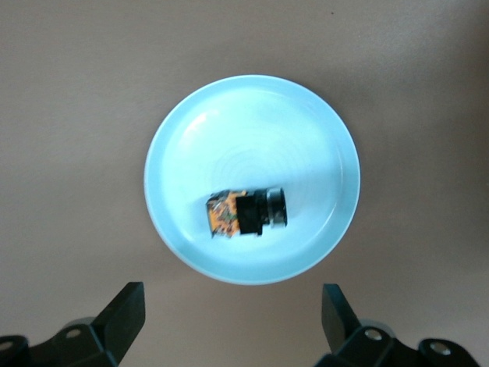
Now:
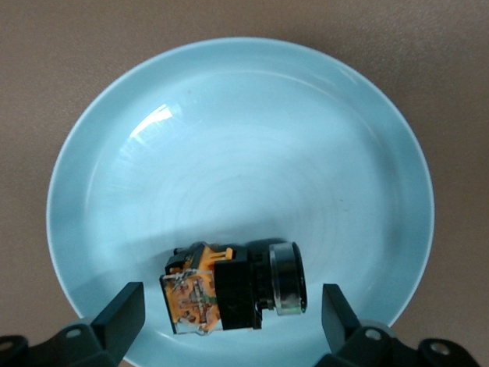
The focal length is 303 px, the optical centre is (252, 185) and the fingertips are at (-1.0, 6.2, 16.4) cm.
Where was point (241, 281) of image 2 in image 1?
[250, 206]
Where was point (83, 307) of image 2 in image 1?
[161, 223]
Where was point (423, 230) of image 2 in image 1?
[355, 182]
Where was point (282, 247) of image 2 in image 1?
[274, 190]
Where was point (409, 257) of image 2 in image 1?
[349, 197]
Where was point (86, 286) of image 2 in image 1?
[162, 213]
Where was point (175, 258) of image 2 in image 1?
[212, 196]
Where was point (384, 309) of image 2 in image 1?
[338, 228]
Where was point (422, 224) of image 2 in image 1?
[355, 178]
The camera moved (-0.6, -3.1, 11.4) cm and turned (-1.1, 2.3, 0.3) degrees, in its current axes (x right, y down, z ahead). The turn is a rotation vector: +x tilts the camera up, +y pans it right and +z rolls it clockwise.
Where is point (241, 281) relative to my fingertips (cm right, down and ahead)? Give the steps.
Match in image 1: (250, 206)
Lens distortion: small
Corrected for the turn = (250, 206) rotated by (1.1, -2.3, -0.3) degrees = (238, 200)
Parallax in y = 200 - 281 = -81 px
Pixels from centre = 200 - 185 = 15 px
Depth = (focal length × move down - pixels from centre × move ahead) / parallax = (303 × (-3.1) - 15 × 11.4) / (-81) = (-939.3 - 171) / (-81) = -1110.3 / (-81) = 13.7 cm
Right of the camera = (x - centre x) × depth / focal length = (241 - 252) × 13.7 / 303 = -0.5 cm
Down from the camera = (y - centre y) × depth / focal length = (281 - 185) × 13.7 / 303 = 4.3 cm
From the fingertips = (right, down, depth) - fingertips = (-0.5, 4.3, 13.7) - (-1.0, 6.2, 16.4) = (0.5, -1.9, -2.7) cm
Between the fingers? no
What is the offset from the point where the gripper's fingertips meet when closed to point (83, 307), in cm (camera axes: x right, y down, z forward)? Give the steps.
Match in image 1: (161, 223)
Lens distortion: small
Corrected for the turn = (161, 223) rotated by (1.1, -2.3, -0.3) degrees = (148, 218)
Parallax in y = 218 - 307 = -89 px
Pixels from centre = 218 - 185 = 33 px
Depth = (focal length × move down - pixels from centre × move ahead) / parallax = (303 × (-3.1) - 33 × 11.4) / (-89) = (-939.3 - 376.2) / (-89) = -1315.5 / (-89) = 14.8 cm
Right of the camera = (x - centre x) × depth / focal length = (83 - 252) × 14.8 / 303 = -8.3 cm
Down from the camera = (y - centre y) × depth / focal length = (307 - 185) × 14.8 / 303 = 6.0 cm
From the fingertips = (right, down, depth) - fingertips = (-8.3, 6.0, 14.8) - (-1.0, 6.2, 16.4) = (-7.3, -0.2, -1.6) cm
Between the fingers? no
